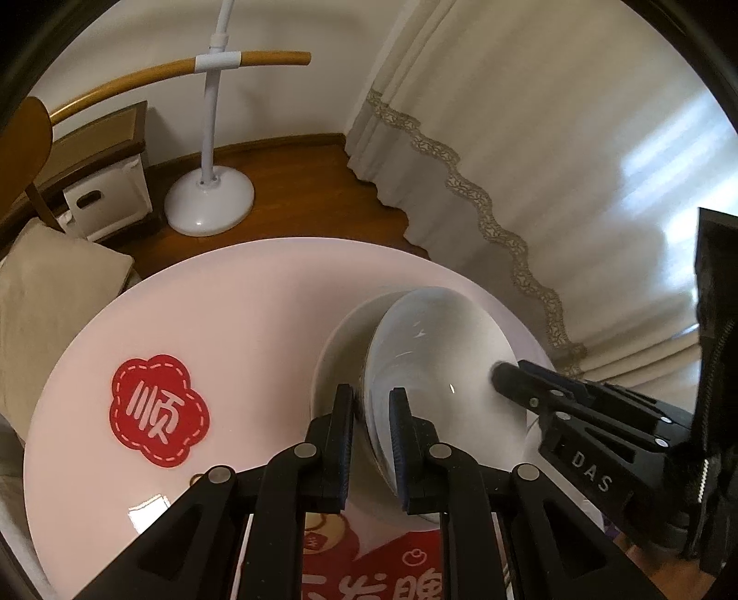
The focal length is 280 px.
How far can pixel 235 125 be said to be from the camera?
983 millimetres

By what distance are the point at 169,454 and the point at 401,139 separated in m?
1.254

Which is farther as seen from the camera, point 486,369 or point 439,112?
point 439,112

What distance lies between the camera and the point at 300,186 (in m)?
1.180

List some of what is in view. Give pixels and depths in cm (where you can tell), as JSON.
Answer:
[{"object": "round pinkish-white table", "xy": [221, 314], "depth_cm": 18.5}, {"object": "white dish", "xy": [336, 350]}, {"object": "red flower sticker", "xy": [159, 417], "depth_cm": 14.5}, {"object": "white bowl", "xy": [442, 350], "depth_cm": 16.3}]

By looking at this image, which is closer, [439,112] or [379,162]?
[439,112]

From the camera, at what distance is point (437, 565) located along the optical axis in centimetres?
17.4

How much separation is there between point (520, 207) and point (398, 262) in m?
0.770

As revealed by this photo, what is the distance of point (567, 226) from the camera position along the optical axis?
68.4 centimetres

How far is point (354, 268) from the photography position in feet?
0.783

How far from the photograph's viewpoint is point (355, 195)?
49.85 inches

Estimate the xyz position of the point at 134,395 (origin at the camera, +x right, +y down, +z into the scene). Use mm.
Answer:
(-158, 45, 141)

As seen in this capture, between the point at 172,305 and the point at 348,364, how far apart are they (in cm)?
14.1

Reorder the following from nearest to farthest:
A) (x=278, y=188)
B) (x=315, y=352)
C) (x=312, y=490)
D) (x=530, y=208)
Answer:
(x=312, y=490), (x=315, y=352), (x=530, y=208), (x=278, y=188)

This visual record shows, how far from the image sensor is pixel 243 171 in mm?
1098

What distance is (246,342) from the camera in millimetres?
186

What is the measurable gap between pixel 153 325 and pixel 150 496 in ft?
0.390

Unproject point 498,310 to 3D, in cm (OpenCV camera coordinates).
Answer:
(13.7, -1.8, 28.8)
